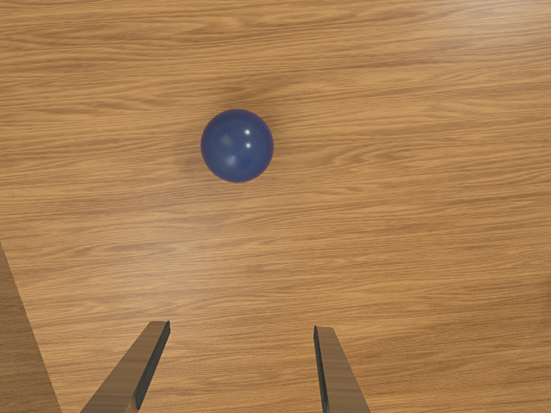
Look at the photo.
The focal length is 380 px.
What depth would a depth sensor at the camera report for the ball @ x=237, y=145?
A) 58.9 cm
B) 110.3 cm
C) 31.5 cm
C
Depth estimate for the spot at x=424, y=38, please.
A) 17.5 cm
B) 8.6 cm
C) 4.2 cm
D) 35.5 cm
D
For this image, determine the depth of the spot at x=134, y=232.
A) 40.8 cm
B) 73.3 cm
A
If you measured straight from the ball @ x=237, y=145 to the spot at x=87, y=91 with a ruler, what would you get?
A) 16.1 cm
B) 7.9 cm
A
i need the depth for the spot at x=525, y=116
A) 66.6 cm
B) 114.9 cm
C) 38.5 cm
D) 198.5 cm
C
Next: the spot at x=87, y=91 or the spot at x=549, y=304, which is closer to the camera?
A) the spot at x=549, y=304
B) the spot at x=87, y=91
B
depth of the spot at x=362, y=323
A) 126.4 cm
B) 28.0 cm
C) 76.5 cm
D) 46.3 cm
D
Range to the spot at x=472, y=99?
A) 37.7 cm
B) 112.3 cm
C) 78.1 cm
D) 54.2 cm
A
